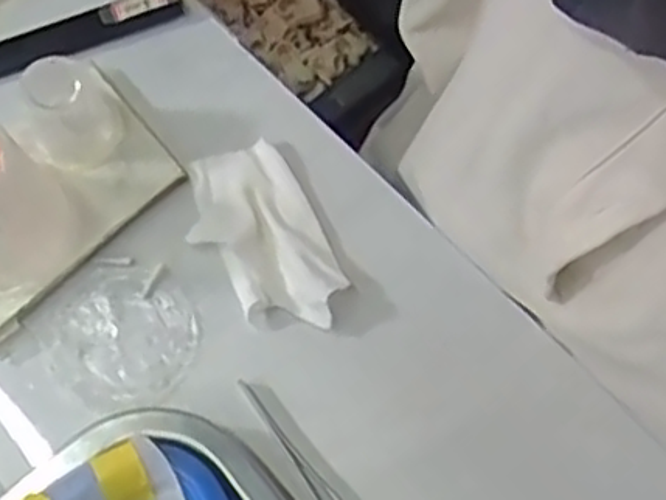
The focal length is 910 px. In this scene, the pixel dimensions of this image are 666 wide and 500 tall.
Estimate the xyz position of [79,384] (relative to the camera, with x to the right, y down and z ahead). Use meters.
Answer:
(-0.099, 0.053, 0.355)

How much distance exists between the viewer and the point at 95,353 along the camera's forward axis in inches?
14.11

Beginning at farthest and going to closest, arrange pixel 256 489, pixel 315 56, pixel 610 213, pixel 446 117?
pixel 315 56
pixel 446 117
pixel 256 489
pixel 610 213

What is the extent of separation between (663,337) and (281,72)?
366 millimetres

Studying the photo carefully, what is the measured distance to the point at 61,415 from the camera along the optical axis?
1.152 ft

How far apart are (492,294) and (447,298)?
1.8 cm

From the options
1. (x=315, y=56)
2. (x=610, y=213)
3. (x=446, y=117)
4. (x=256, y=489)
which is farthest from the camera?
(x=315, y=56)

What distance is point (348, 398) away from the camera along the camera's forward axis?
354 mm

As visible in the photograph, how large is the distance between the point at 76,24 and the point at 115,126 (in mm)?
59

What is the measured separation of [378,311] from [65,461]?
13.1cm

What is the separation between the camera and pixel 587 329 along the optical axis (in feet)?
0.985

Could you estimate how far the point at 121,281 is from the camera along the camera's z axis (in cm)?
36.7

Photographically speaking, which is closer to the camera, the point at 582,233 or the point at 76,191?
the point at 582,233

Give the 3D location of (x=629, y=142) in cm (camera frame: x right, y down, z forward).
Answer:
(8.7, -3.2, 26.8)

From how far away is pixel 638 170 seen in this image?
0.874 feet

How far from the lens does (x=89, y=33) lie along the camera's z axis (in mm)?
405

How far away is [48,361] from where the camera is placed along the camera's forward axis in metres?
0.356

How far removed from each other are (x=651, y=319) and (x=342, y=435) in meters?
0.129

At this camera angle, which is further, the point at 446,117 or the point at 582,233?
the point at 446,117

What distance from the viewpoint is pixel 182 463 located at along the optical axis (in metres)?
0.320

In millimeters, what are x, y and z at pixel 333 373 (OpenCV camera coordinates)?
(0, 48, 356)

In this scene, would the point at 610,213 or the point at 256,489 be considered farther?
the point at 256,489

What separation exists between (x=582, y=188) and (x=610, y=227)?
0.61 inches
